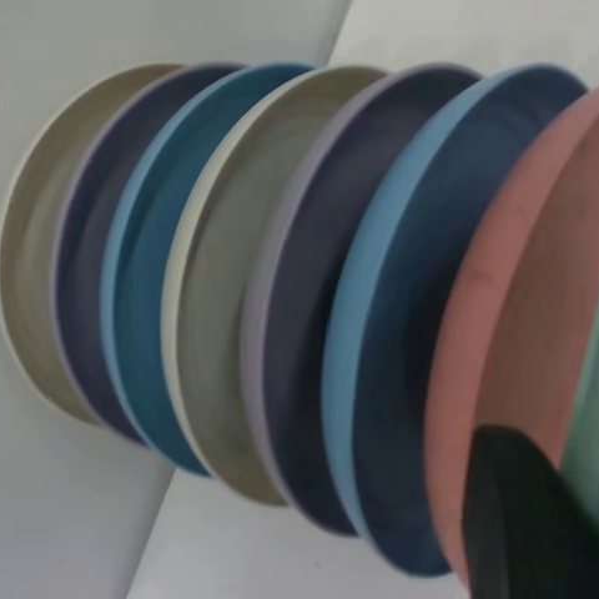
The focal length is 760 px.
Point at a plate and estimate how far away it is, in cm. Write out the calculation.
Pixel: (330, 190)
Endpoints: (278, 488), (393, 75)
Span in pixels = sqrt((393 - 278)^2 + (488 - 75)^2) = 429 px
Physical span ≈ 15.5 cm
Distance from the camera = focal length * physical span / span in pixels = 760 * 15.5 / 429 = 27.5 cm
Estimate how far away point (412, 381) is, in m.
0.27
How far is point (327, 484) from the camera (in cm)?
30.1
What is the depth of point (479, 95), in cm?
24.5
